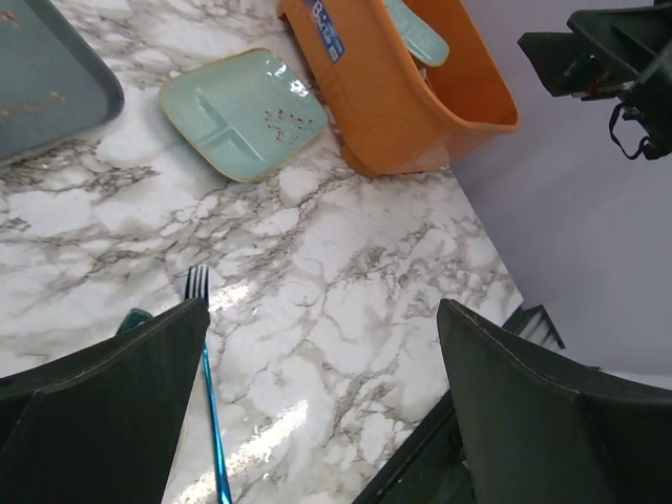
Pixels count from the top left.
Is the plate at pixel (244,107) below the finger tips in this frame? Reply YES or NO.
NO
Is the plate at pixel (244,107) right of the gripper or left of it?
left
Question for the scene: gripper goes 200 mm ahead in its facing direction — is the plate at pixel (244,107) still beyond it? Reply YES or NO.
YES
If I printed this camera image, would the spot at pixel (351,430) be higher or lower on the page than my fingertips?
lower
